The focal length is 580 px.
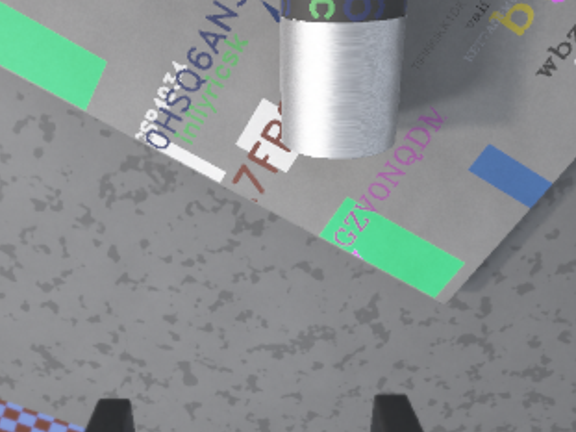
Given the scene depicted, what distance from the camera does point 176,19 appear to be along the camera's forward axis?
17.3 cm

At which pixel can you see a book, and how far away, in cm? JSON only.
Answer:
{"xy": [476, 58], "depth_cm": 18.2}

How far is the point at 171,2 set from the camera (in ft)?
0.561

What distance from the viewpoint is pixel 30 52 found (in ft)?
0.574

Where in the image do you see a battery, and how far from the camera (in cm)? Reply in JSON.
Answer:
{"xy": [343, 28], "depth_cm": 14.5}

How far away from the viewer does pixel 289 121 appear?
0.533ft

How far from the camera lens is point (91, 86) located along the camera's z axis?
0.180 meters

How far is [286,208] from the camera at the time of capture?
0.201m

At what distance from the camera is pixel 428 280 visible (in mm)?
216

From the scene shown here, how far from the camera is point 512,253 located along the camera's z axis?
22.5 cm
